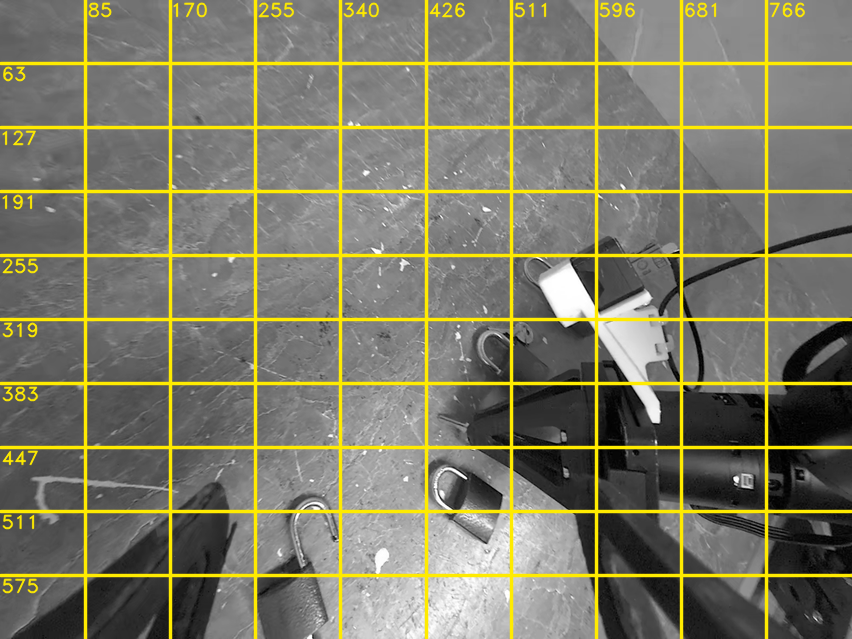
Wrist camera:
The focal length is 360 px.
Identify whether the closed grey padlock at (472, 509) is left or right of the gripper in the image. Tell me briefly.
Right, as far as I can tell.
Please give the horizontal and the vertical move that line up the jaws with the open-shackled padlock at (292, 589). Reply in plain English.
6.1 cm to the left and 13.1 cm down, then it's aligned.
